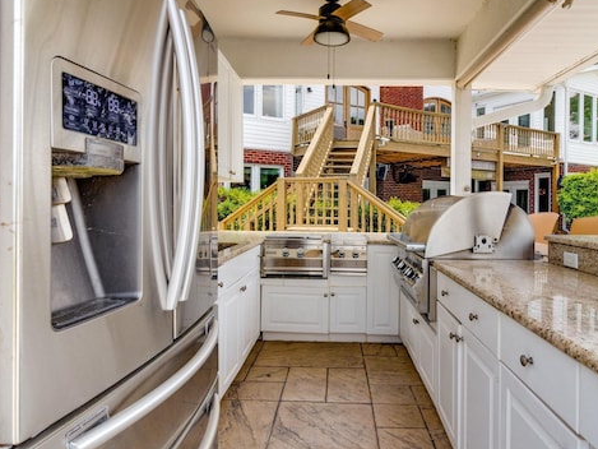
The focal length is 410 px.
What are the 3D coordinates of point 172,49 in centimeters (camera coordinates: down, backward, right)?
(-45, -105, -32)

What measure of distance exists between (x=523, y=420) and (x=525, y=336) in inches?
10.6

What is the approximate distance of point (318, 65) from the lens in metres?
4.24

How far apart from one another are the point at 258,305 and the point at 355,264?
990mm

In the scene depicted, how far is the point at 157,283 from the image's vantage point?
1059 mm

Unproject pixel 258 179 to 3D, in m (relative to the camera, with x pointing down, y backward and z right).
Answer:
(-1.02, -9.12, -0.90)

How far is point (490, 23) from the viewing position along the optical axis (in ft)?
10.4

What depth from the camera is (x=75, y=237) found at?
0.97 metres

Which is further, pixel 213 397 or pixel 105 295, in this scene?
pixel 213 397

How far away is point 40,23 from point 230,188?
7.46 meters

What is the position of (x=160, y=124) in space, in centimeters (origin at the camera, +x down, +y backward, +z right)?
(-26, -105, -35)

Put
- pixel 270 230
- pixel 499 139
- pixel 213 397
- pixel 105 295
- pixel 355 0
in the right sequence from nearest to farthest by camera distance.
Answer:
pixel 105 295, pixel 213 397, pixel 355 0, pixel 270 230, pixel 499 139

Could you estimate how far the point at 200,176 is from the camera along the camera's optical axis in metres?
1.05

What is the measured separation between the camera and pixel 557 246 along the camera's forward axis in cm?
229

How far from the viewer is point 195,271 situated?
127cm

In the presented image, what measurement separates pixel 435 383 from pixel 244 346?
1508 millimetres

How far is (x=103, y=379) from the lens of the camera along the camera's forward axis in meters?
0.88

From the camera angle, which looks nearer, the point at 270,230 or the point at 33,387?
the point at 33,387

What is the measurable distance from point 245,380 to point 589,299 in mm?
2389

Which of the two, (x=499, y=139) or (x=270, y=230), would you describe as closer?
(x=270, y=230)

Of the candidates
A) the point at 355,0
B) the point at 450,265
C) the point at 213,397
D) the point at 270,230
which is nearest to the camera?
the point at 213,397

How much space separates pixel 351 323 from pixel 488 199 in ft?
6.13

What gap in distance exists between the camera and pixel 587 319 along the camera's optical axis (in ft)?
3.99
